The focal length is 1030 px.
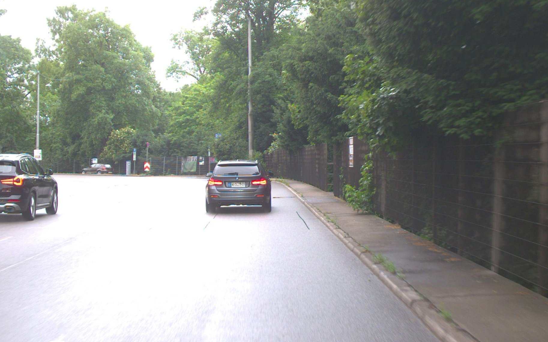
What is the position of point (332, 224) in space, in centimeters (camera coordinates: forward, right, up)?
(2249, 127, -117)

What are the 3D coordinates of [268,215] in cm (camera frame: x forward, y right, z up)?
(2620, -14, -111)

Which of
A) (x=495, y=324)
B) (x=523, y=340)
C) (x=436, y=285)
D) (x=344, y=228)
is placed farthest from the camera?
(x=344, y=228)

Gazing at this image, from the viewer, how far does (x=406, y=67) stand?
13214mm

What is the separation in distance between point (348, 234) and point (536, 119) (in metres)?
7.23

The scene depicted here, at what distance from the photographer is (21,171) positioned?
2390cm

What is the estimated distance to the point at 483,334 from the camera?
8.18m

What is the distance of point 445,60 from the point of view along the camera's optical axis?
13.0 metres

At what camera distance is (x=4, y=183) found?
23.8 meters

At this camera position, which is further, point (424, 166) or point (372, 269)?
point (424, 166)

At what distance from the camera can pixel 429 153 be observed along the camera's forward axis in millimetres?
17237

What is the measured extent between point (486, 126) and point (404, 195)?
339 inches

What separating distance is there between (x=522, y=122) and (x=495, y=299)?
104 inches

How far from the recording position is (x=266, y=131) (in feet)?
257

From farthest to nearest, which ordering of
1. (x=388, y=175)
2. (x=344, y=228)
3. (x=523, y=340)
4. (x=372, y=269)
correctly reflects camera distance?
(x=388, y=175), (x=344, y=228), (x=372, y=269), (x=523, y=340)

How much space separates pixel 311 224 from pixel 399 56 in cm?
973

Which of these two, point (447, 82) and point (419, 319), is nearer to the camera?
point (419, 319)

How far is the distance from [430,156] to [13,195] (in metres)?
11.0

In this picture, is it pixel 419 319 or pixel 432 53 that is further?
pixel 432 53

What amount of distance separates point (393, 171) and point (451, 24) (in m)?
10.8

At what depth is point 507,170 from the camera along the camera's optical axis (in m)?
12.0

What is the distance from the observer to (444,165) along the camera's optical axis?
1596 centimetres

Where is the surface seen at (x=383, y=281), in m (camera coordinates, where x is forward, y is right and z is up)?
(12.42, 1.32, -1.32)
